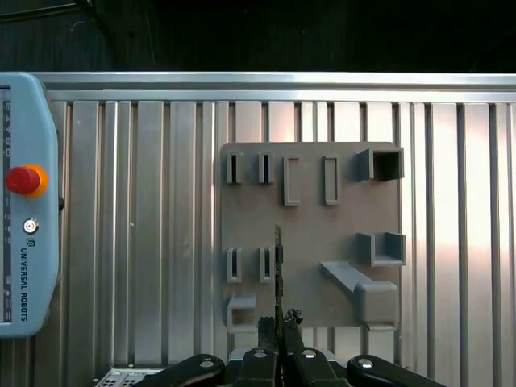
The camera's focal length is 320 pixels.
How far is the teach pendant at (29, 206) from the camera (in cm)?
35.2
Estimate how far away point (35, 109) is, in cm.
34.8
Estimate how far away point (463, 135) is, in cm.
38.4
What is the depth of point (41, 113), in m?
0.348
